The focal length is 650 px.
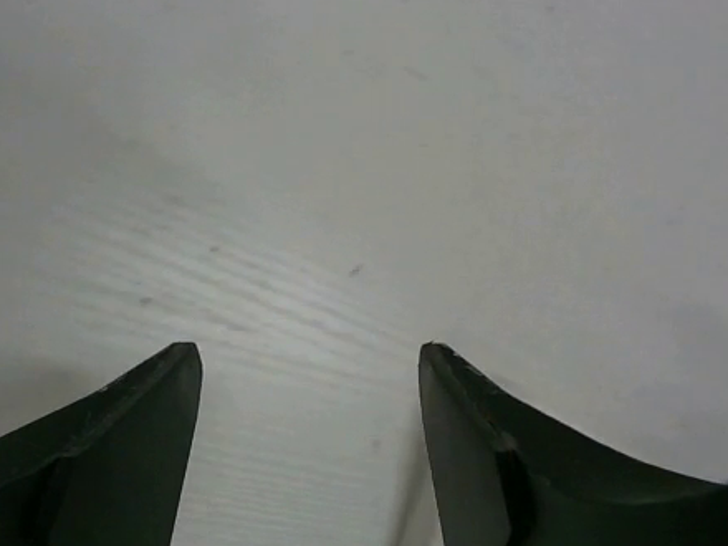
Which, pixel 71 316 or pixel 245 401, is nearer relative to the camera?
pixel 71 316

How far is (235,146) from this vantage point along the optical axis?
21.6 cm

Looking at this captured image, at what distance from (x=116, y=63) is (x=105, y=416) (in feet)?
0.450

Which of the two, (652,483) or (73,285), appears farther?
(73,285)

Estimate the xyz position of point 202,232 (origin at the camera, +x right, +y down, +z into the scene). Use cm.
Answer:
(-5.2, -1.3, 20.6)

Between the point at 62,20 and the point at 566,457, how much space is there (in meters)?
0.185

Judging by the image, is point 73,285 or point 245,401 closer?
point 73,285

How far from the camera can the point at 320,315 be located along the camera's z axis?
0.228 meters

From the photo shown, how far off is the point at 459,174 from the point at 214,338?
0.416ft

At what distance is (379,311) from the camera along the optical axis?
0.797 feet

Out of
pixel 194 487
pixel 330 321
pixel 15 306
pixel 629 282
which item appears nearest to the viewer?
pixel 15 306

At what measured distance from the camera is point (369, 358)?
0.239 metres

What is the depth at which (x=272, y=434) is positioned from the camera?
0.700ft

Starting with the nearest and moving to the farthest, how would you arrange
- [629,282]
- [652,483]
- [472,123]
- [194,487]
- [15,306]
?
1. [652,483]
2. [15,306]
3. [194,487]
4. [472,123]
5. [629,282]

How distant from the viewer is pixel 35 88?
182mm

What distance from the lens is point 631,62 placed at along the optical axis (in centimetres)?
35.1

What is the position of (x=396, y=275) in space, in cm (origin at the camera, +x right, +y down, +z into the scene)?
(1.2, 0.1, 24.9)

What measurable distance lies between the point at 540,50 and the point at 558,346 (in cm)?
13.9

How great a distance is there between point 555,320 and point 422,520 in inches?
4.36

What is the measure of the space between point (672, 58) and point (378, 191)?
9.04 inches

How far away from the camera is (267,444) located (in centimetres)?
21.2

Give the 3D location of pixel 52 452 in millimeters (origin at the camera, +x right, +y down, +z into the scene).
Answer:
(-41, 24, 82)

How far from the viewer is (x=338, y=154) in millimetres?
239
